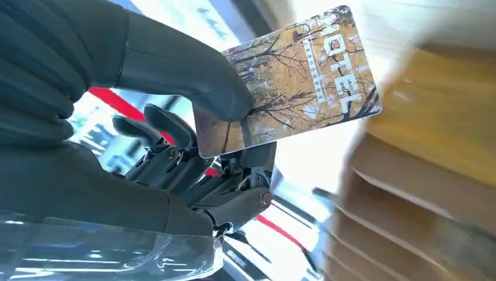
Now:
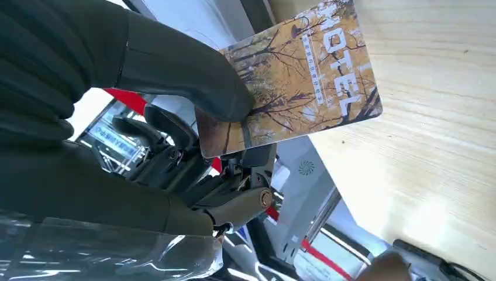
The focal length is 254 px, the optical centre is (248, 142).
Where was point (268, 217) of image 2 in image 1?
hidden
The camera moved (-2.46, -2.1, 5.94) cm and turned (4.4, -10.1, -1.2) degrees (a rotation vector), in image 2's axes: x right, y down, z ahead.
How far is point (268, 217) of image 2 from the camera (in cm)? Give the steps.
In image 1: hidden, so can't triangulate
Depth by eye: about 132.8 cm
